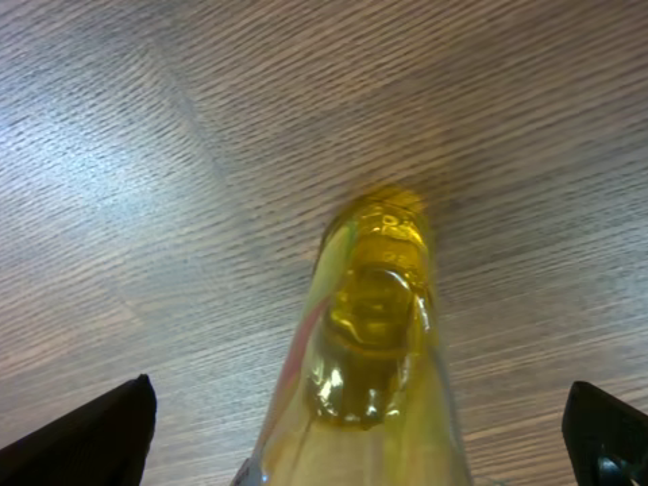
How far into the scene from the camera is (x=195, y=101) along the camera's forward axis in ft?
0.552

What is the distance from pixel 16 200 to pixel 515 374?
235 mm

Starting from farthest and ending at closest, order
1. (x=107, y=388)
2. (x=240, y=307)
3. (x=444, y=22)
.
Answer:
(x=107, y=388) > (x=240, y=307) > (x=444, y=22)

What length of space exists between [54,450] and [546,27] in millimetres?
169

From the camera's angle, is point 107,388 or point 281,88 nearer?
point 281,88

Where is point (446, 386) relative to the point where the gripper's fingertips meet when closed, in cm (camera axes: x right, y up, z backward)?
(5.1, -3.4, -10.9)

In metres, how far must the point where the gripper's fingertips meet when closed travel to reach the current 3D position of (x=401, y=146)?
0.101

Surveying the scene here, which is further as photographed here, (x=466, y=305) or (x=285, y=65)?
(x=466, y=305)

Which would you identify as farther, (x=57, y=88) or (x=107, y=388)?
(x=107, y=388)

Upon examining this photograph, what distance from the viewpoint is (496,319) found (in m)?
0.186

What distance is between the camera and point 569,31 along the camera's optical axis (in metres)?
0.138

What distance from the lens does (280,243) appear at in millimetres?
187

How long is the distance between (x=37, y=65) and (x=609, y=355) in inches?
10.35

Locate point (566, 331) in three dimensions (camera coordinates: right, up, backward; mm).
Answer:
(106, -39, -183)

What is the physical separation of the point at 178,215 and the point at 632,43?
0.180 metres

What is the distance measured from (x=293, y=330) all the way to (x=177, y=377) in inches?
2.74

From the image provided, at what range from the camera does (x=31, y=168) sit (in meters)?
0.191

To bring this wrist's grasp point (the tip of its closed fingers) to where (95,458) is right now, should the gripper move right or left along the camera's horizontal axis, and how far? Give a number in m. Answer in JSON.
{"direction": "left", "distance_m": 0.047}

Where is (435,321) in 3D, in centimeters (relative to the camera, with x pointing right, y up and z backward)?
(4.9, -3.4, -18.7)

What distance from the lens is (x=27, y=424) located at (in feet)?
0.848

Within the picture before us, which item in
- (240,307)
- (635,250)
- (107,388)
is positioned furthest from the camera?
(107,388)

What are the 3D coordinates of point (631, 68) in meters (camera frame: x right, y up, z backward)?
(0.104, 0.059, -0.139)

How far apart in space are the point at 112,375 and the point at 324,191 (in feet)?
0.501

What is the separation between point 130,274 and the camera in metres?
0.206

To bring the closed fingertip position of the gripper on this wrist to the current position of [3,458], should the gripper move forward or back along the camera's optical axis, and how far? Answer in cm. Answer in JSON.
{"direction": "back", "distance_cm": 3.0}

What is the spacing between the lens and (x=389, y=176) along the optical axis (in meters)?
0.168

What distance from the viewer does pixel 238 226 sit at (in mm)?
187
